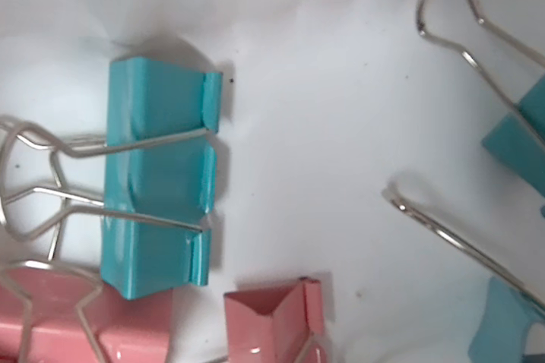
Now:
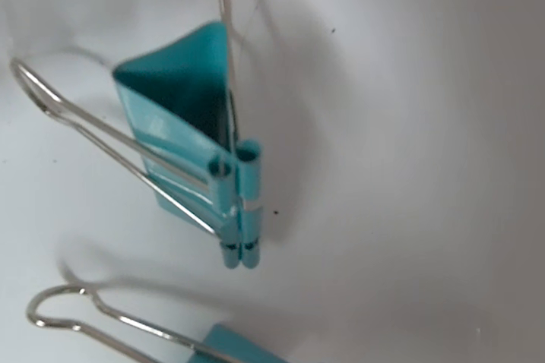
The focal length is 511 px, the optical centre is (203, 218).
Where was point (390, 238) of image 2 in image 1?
out of view
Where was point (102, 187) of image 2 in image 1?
[441, 114]
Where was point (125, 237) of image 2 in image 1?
[444, 165]
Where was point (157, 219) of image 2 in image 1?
[477, 159]
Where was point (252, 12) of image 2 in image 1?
out of view
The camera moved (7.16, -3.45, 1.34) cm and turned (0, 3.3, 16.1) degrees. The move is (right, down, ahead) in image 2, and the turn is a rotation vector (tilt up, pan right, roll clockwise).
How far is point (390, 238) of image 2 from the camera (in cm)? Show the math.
In image 1: out of view, so can't triangulate
Depth ≈ 14.1 cm
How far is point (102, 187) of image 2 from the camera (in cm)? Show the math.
In image 1: (441, 114)
Lens distortion: small, but non-square pixels can throw off triangulation
Depth ≈ 12.7 cm
